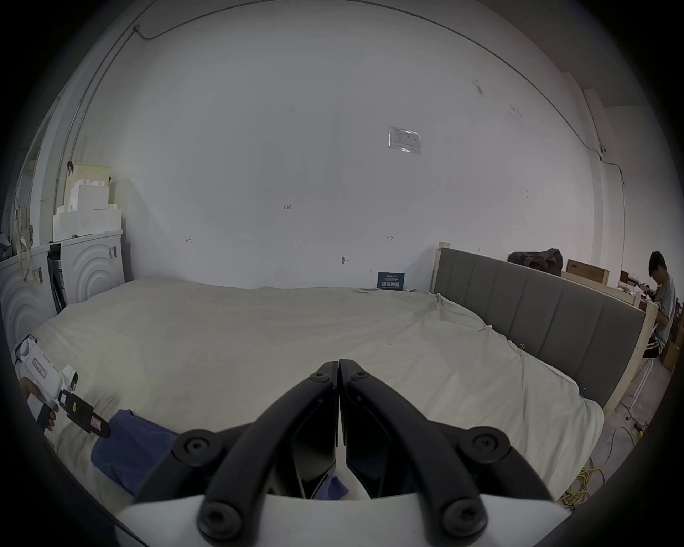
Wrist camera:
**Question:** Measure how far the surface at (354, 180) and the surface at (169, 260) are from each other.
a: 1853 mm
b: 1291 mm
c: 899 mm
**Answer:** b

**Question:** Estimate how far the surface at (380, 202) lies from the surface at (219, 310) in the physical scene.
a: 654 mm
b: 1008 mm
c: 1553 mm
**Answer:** b

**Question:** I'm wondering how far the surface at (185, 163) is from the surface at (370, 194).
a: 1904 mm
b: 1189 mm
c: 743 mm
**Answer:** b

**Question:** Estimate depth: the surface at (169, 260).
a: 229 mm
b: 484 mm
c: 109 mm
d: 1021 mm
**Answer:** d

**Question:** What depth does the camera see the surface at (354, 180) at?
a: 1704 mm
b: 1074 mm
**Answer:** b

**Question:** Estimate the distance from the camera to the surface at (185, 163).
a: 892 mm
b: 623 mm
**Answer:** a

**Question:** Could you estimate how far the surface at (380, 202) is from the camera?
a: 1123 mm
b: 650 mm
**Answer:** a

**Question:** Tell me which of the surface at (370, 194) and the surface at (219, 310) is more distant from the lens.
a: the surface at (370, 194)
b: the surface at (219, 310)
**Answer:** a

